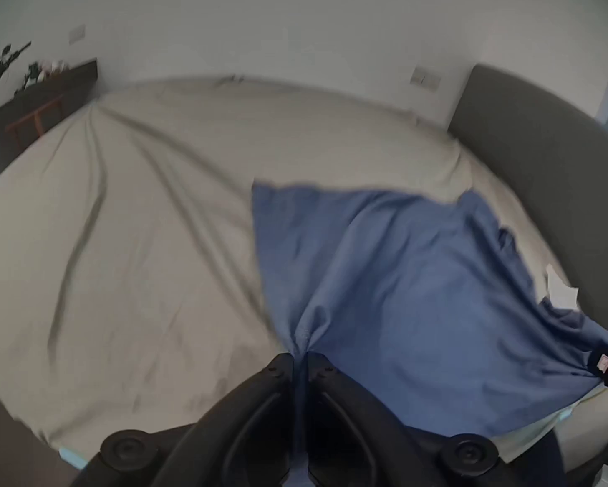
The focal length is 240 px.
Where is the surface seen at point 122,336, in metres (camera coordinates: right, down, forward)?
(-0.203, 0.101, 0.199)

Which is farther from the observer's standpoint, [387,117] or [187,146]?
[387,117]

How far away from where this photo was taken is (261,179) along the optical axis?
0.432 m

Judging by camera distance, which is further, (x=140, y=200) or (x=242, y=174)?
(x=242, y=174)

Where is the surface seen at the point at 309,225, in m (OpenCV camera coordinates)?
(0.008, -0.025, 0.334)

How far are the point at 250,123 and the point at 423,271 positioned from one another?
1.960 ft

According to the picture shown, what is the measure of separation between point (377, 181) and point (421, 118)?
1.093 m

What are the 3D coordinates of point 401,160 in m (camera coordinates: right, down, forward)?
(0.288, -0.247, 0.640)

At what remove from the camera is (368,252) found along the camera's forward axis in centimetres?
30.9

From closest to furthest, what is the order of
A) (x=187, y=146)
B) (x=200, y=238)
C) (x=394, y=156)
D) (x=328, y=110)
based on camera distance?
1. (x=200, y=238)
2. (x=187, y=146)
3. (x=394, y=156)
4. (x=328, y=110)

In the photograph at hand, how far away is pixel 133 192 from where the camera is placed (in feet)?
1.153

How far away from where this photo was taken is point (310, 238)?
316 millimetres

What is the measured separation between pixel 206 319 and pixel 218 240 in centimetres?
11.6

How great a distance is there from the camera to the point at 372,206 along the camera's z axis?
38.8 cm

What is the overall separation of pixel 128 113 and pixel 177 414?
93.2 centimetres

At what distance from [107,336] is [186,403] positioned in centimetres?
12.0

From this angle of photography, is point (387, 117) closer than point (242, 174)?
No

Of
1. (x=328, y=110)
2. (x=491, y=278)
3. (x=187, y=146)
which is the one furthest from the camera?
(x=328, y=110)

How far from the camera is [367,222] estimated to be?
13.52 inches

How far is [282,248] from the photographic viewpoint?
0.988ft

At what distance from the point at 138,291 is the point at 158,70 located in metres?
1.488

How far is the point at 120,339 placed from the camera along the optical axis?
0.644ft

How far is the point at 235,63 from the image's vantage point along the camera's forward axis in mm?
1029
